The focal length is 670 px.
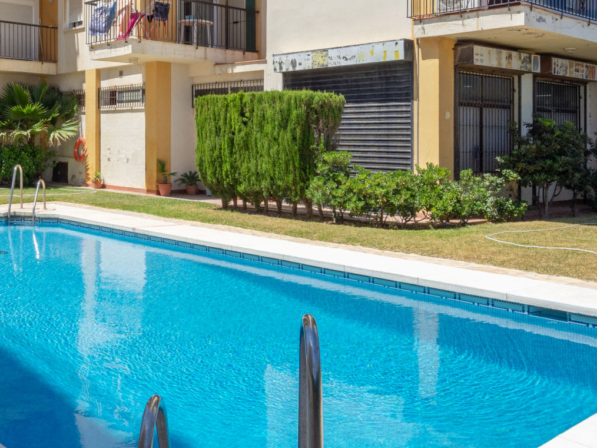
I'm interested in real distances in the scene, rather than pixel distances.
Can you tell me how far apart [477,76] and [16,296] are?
34.2ft

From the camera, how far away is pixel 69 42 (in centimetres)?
2091

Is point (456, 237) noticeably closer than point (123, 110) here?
Yes

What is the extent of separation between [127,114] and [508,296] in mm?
13946

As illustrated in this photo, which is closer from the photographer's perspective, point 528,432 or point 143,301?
point 528,432

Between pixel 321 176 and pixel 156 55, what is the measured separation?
628cm

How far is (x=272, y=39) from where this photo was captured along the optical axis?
16.6m

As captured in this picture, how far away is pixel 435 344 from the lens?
7.11 meters

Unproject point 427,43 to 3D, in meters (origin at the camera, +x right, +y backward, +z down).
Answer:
(2.55, -13.52, -3.62)

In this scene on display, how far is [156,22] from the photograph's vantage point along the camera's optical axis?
1716 cm

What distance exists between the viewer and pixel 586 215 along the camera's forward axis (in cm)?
1539

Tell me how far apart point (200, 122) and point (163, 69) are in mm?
4000

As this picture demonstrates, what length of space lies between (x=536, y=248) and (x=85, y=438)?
306 inches

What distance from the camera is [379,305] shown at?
8.17m

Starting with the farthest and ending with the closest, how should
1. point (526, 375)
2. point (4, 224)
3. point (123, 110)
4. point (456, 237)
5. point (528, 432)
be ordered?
point (123, 110) > point (4, 224) > point (456, 237) > point (526, 375) > point (528, 432)

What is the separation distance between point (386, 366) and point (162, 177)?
13180mm

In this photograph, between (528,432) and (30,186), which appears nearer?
(528,432)

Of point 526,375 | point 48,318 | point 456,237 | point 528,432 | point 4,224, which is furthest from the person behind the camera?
point 4,224

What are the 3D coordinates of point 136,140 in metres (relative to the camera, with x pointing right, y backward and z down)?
(-4.62, -18.72, -2.37)

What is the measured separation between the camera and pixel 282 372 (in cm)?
620

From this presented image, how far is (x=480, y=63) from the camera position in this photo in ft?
44.9

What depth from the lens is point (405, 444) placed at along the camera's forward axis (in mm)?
4942

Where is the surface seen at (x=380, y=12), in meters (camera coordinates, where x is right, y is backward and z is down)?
(1.73, -14.26, -4.53)
